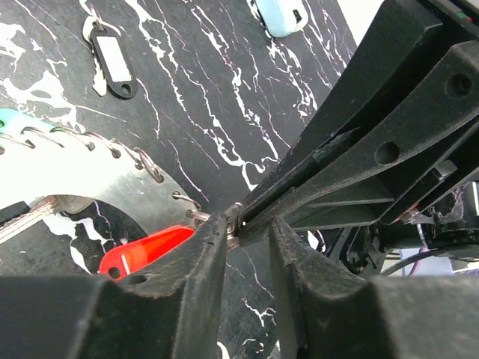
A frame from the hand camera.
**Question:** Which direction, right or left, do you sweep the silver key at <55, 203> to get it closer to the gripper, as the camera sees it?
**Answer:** right

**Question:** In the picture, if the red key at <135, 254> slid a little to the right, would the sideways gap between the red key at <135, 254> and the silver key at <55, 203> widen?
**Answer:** yes

